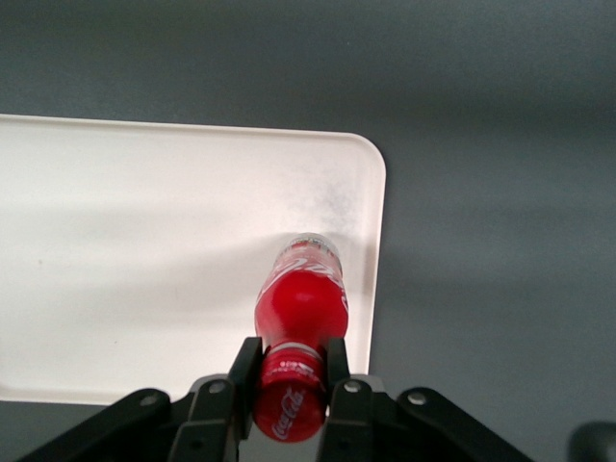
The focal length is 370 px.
measured depth of the coke bottle near 301,299 = 0.182 m
camera depth of pixel 425,282 = 0.345 m
pixel 169,49/pixel 423,361 farther from lens = pixel 423,361
the tray near 145,250 distance from pixel 368,173 = 0.211 m
camera range to the tray near 145,250 = 0.335 m
sensor-to-pixel 368,173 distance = 0.322 m
dist the coke bottle near 301,299 to pixel 15,54 = 0.321 m
pixel 215,133 z-depth = 0.315 m
